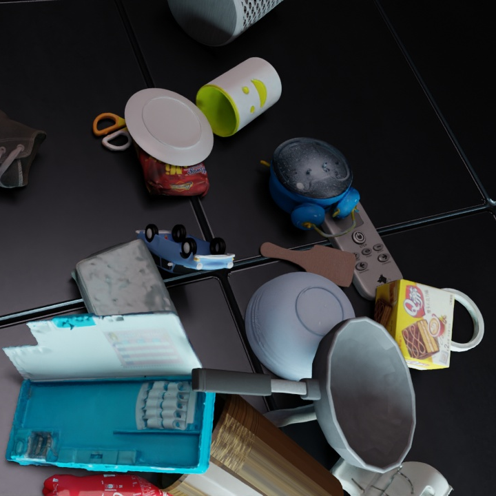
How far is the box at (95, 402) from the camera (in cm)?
65.4
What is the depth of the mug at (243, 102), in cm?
94.4
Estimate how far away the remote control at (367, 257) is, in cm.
92.1
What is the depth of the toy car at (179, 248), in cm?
78.4
